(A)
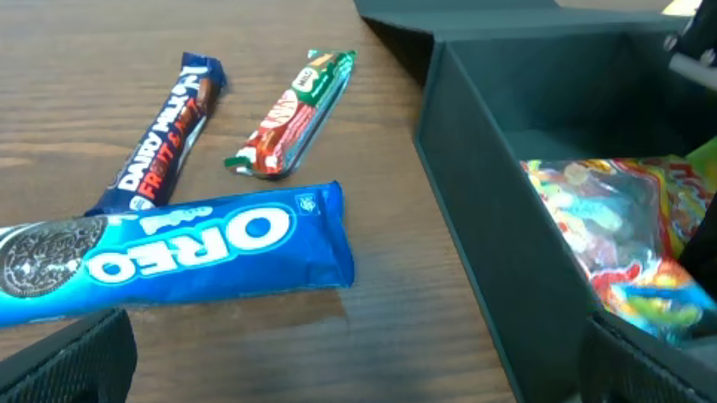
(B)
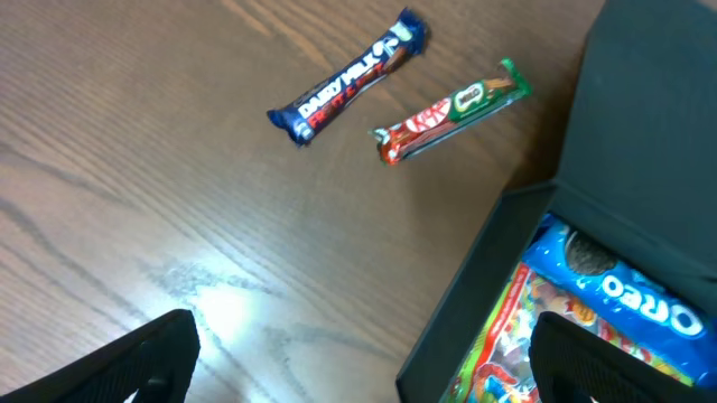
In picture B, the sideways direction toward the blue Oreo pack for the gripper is right.
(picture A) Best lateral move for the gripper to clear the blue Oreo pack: right.
